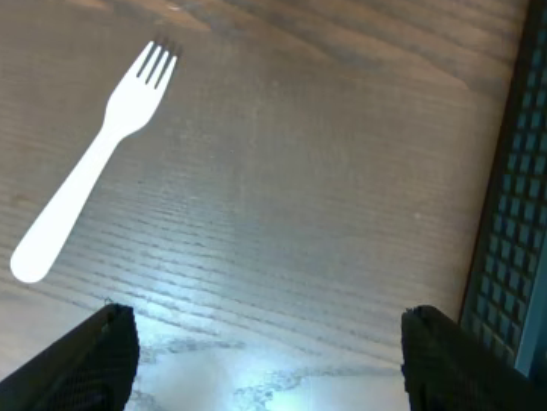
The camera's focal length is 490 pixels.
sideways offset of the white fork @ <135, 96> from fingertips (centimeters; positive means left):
7
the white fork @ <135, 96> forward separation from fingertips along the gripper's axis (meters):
0.21
